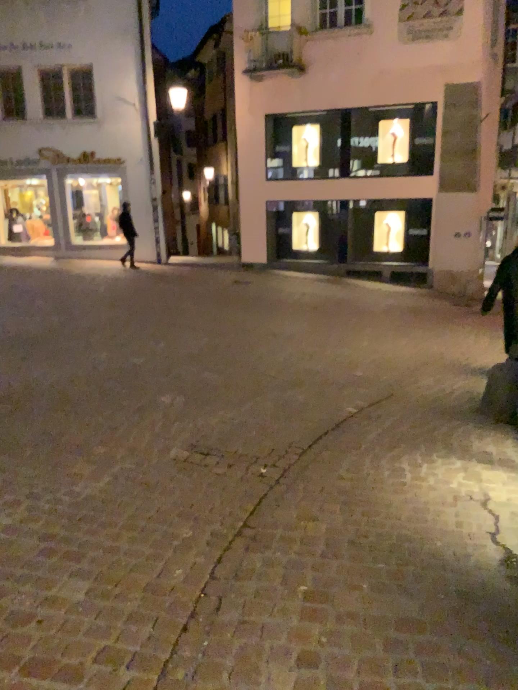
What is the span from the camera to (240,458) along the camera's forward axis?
3480mm

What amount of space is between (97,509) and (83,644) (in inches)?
35.8

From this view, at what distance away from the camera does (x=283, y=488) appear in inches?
122

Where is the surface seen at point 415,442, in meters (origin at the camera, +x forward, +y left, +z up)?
(3.83, -1.04, -0.69)

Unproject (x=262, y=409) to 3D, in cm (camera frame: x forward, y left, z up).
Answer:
(443, -3, -55)

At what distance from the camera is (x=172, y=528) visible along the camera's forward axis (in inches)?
102

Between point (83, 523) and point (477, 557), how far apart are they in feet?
5.54

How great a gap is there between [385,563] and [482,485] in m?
1.05

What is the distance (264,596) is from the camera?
212 cm

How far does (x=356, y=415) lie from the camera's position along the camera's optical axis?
4.43 m

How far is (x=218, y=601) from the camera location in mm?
2090

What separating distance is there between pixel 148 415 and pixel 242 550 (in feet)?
6.10

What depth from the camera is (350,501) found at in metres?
2.91

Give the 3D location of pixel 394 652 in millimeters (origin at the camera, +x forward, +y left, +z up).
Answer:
(1805, -424, -983)

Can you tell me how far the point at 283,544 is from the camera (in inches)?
97.6

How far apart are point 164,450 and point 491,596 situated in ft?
6.60

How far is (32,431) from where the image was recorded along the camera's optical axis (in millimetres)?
3689
